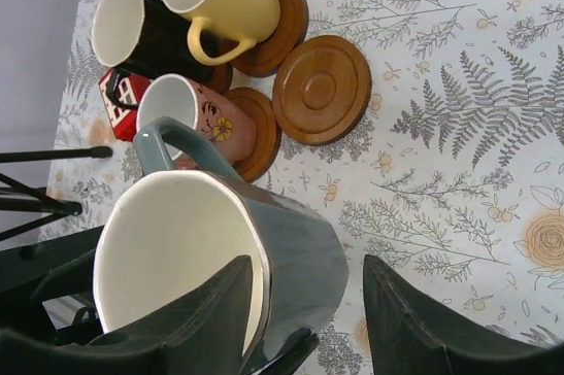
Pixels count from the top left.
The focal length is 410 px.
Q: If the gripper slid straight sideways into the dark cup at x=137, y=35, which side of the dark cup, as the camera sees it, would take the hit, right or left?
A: right
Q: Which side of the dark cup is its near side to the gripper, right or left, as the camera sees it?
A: right
